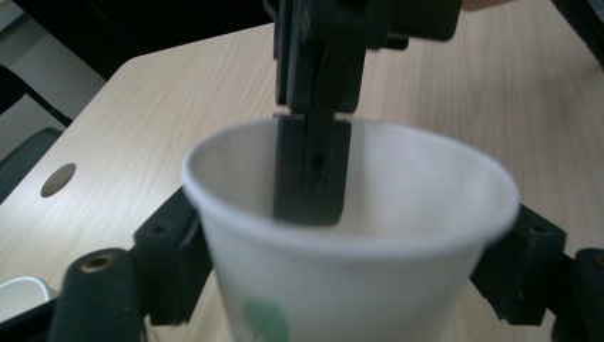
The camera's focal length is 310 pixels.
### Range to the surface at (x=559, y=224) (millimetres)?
154 millimetres

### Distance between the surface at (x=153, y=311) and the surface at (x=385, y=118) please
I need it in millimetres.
209 millimetres

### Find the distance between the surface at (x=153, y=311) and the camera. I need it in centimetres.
6.5 centimetres

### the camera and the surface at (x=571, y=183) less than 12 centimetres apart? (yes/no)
No

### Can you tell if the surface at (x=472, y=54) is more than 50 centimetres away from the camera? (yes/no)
No

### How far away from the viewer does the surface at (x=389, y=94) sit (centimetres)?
25.0 centimetres

